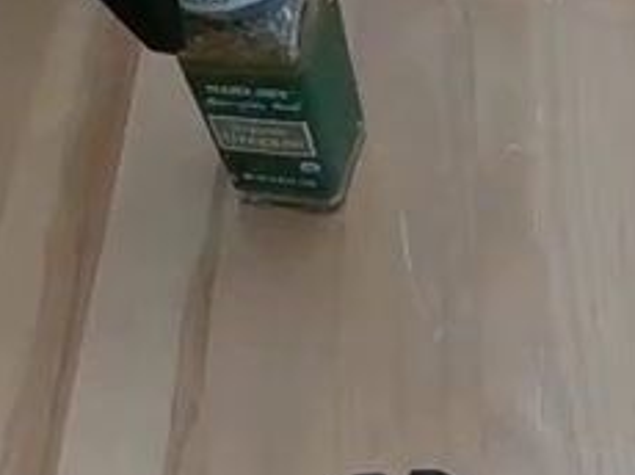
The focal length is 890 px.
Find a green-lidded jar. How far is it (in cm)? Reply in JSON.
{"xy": [266, 48], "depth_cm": 25.9}
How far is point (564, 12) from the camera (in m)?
0.35
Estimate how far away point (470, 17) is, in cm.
35.6
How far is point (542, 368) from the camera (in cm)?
28.2
